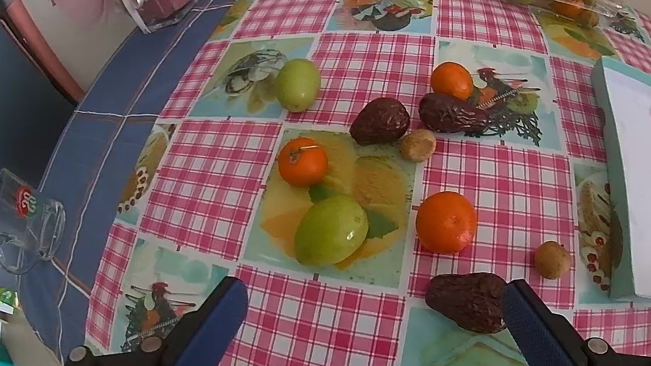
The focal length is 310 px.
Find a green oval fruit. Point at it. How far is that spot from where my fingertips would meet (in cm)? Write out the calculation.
Where the fingertips would meet: pixel (370, 268), depth ≈ 13.1 cm
Green oval fruit: pixel (331, 231), depth ≈ 17.6 cm
Forward = object depth - fingertip depth = 17.6 - 13.1 = 4.5 cm
Right of the fingertips ≈ -2.3 cm
Down from the fingertips ≈ -1.0 cm
Distance = √(forward² + right² + down²) = √(4.5² + (-2.3)² + (-1.0)²) = 5.2 cm
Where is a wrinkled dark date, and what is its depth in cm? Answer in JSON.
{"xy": [469, 300], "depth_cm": 15.7}
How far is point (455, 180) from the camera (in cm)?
21.7
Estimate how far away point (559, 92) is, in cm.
24.5
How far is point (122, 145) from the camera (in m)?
0.27
